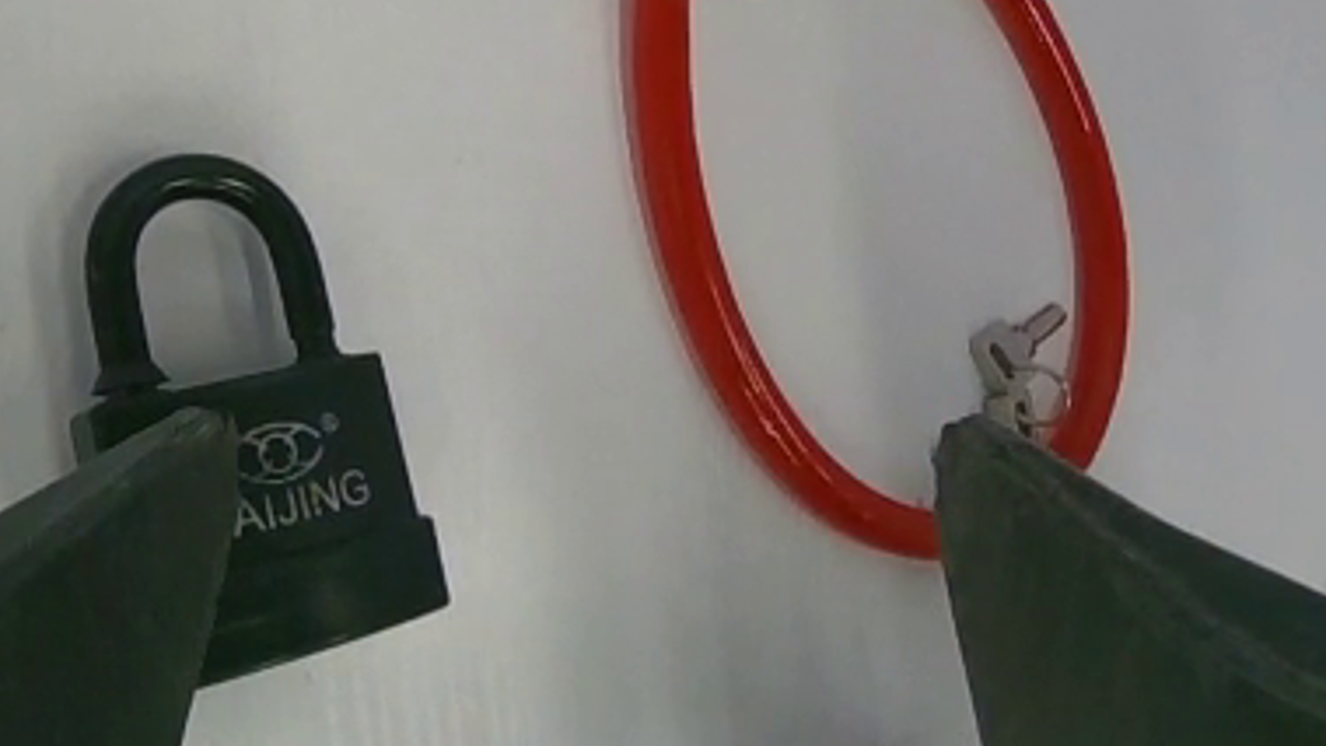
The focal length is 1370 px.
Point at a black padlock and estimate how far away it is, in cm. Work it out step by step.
Position in the image: (337, 562)
Endpoints: (149, 164), (312, 653)
Apparent span = √((312 - 149)² + (653 - 164)²) = 515 px
Physical span ≈ 8.7 cm
Depth = focal length · physical span / apparent span = 1370 · 8.7 / 515 = 23.1 cm
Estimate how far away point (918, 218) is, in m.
0.36
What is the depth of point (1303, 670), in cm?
8.1
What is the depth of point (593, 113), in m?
0.30
